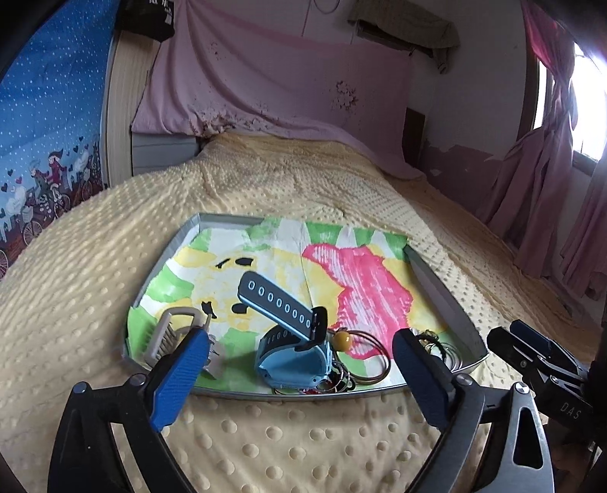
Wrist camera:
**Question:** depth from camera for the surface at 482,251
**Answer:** 27 in

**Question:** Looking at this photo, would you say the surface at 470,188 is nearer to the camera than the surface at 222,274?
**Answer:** no

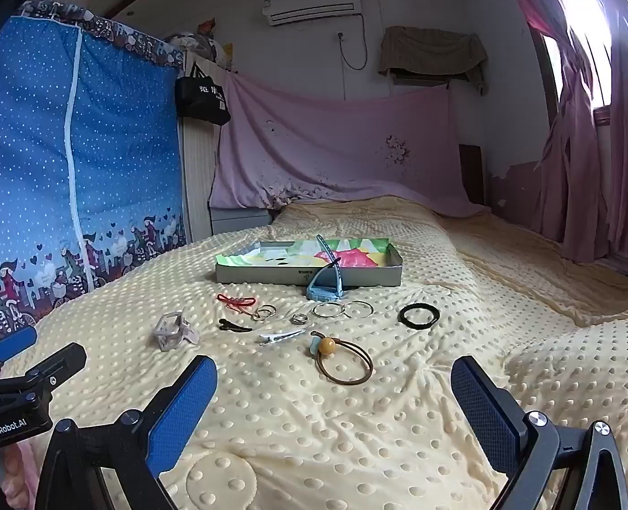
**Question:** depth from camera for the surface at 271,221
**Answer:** 69 in

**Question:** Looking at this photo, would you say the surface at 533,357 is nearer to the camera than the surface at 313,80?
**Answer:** yes

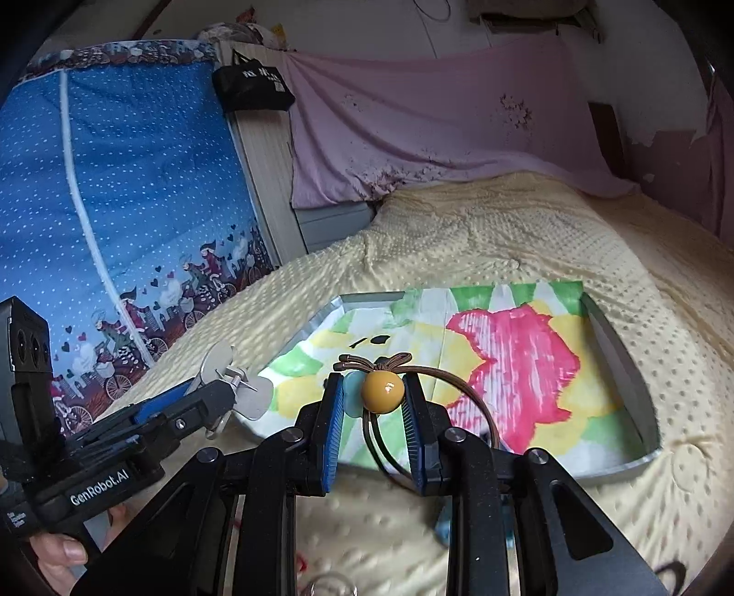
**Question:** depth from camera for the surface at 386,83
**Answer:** 48 in

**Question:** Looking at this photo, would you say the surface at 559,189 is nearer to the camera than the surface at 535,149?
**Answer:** yes

